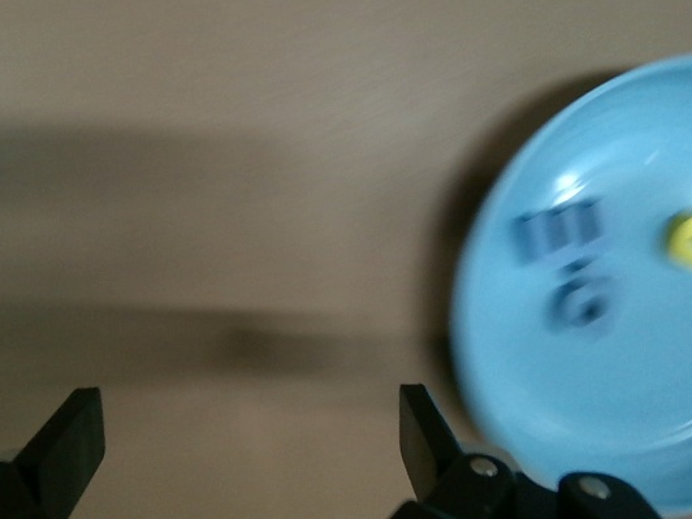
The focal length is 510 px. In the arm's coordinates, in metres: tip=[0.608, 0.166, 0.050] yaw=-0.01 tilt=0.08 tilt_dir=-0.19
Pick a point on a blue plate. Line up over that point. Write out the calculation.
Blue plate: pixel (575, 314)
Where the gripper would land: (249, 331)
Offset right in the picture ~ 0.147 m
Offset up in the picture ~ 0.002 m
Picture right, in the arm's axes = (cos(yaw), sin(yaw)) = (cos(-0.01), sin(-0.01)) = (1.000, -0.010)
Picture up, in the arm's axes = (-sin(yaw), cos(yaw)) = (0.010, 1.000)
Move = offset right * picture right + offset up * picture up = 0.147 * (1.000, -0.010) + 0.002 * (0.010, 1.000) = (0.147, 0.001) m
New position = tip + move = (0.608, 0.166) + (0.147, 0.001) = (0.755, 0.167) m
Length of the move = sqrt(0.147**2 + 0.001**2) = 0.147 m
Lined up before the move (within 0.02 m)? 0.147 >= 0.02, so no
